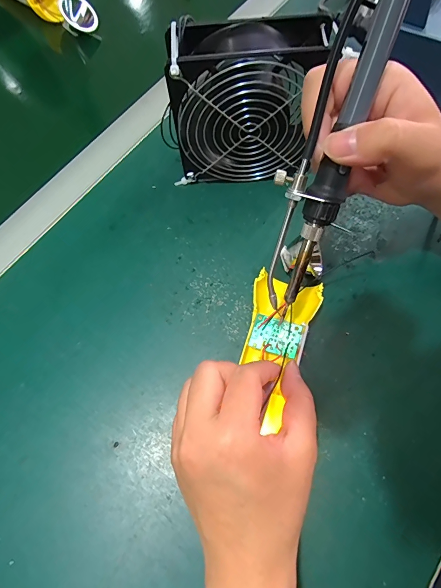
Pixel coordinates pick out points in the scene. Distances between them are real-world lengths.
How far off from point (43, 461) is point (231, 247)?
0.227m

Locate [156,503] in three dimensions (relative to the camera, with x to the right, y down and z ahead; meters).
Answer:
(-0.046, 0.149, 0.241)

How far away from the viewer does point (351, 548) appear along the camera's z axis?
0.738 feet

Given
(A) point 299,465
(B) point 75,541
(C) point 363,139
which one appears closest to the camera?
(C) point 363,139

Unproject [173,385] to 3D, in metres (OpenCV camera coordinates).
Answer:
(-0.037, 0.073, 0.272)

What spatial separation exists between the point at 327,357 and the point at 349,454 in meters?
0.071

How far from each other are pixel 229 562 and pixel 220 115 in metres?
0.289

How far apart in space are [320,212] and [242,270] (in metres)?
0.120

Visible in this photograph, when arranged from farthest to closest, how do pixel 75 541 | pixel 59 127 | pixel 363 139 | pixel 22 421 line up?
pixel 59 127
pixel 22 421
pixel 75 541
pixel 363 139

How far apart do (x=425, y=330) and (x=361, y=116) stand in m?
0.184

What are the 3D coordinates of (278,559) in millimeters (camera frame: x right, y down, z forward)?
(30, 139, 177)

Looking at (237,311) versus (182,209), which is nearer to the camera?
(237,311)

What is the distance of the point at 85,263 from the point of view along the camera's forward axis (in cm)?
30.8

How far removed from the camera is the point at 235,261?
12.01 inches

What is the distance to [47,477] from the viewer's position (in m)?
0.249

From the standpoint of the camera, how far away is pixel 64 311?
292 mm

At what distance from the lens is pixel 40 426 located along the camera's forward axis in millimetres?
261

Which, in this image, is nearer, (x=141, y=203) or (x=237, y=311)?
(x=237, y=311)

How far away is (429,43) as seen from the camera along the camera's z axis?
0.298 m

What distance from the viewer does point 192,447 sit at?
17.7 cm

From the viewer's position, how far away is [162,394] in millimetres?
269

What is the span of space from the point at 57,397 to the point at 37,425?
0.023 metres

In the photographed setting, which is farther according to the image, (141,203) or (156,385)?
(141,203)
